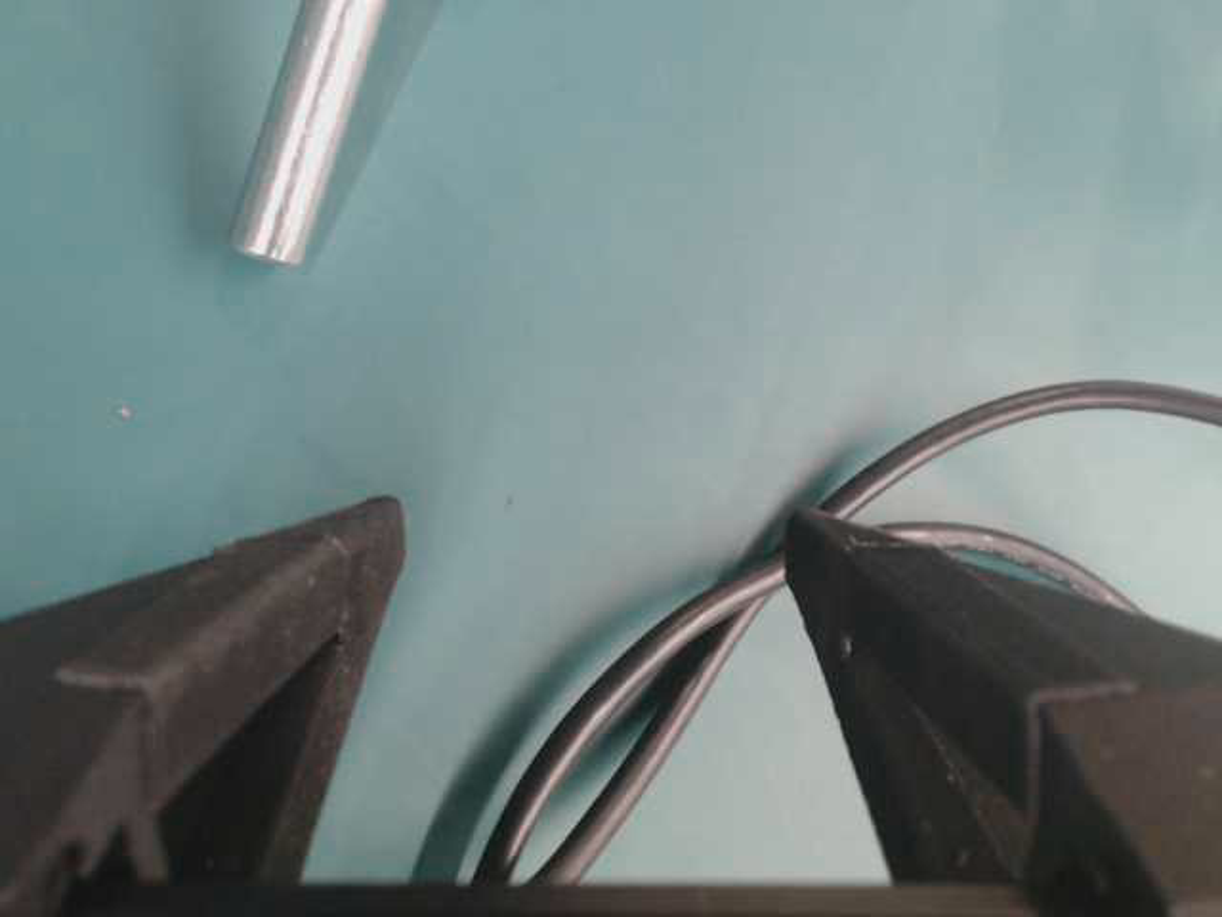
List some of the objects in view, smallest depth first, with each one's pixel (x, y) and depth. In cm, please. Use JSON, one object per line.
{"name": "silver metal rod", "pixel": [323, 67], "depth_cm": 17.1}
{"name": "gray cable", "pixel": [583, 845], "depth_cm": 17.8}
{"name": "gray cable", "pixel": [617, 686], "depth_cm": 18.3}

